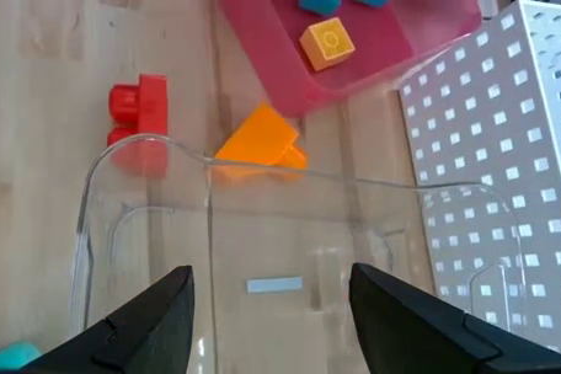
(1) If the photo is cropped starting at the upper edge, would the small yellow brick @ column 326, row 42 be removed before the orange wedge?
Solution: Yes
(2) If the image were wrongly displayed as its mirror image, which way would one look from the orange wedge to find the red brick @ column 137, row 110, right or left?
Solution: Right
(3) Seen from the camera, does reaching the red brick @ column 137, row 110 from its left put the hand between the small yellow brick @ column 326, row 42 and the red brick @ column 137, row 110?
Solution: No
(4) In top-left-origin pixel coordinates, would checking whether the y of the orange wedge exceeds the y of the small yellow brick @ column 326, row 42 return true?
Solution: Yes
